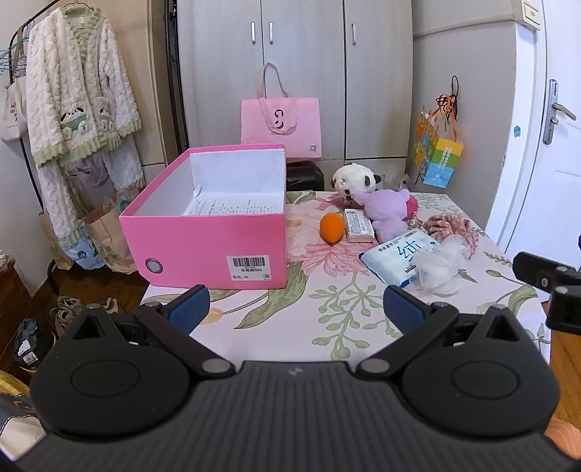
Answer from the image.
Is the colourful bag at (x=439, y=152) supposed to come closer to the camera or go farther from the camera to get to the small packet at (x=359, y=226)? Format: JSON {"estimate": "closer"}
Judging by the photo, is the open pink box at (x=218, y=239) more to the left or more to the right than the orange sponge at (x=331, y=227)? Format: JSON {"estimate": "left"}
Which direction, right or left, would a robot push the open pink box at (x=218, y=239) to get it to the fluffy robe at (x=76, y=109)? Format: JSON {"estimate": "left"}
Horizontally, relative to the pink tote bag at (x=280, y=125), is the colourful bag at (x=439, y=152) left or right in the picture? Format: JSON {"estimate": "right"}
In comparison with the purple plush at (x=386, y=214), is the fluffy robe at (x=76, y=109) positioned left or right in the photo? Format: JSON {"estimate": "left"}
